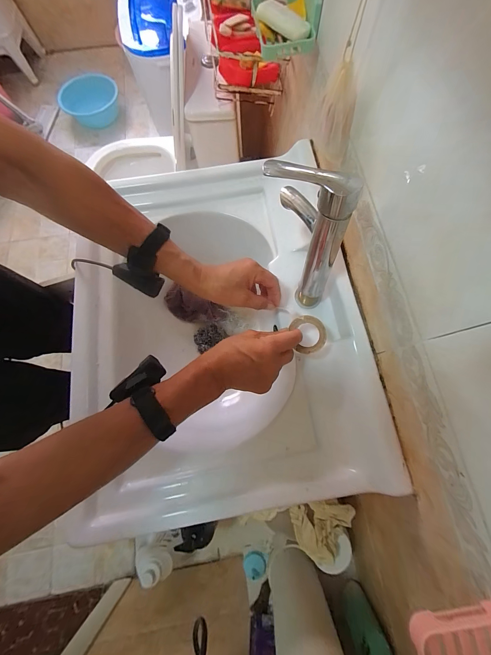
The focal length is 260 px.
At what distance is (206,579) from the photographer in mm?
1021

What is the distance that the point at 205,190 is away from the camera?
0.54m

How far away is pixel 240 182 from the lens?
1.750 ft

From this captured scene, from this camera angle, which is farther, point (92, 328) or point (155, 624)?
point (155, 624)

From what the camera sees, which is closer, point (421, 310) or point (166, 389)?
point (421, 310)

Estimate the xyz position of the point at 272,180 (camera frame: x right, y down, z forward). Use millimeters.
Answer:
(58, -314, 524)

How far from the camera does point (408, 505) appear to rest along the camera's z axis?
364mm

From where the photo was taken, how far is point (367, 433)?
1.273ft

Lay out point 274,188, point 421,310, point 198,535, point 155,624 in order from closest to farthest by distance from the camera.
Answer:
point 421,310 → point 274,188 → point 198,535 → point 155,624

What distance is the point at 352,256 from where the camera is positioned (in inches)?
16.06

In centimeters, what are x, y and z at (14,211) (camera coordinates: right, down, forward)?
(-124.4, -63.9, 141.8)

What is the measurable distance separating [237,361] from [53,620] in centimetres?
145.9

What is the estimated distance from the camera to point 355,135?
33.1cm

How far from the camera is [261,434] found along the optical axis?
0.44 metres

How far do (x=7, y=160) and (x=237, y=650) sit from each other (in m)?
1.15

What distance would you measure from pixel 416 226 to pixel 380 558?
0.62 meters

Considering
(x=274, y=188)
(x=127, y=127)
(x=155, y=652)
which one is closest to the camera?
(x=274, y=188)

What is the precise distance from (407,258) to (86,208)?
0.38 meters

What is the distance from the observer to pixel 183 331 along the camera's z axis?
0.60 meters

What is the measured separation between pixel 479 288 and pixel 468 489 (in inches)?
7.79

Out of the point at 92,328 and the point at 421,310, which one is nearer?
the point at 421,310

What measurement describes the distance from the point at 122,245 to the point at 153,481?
347 millimetres

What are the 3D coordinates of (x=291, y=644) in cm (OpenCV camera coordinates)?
(8.8, 58.4, 53.4)
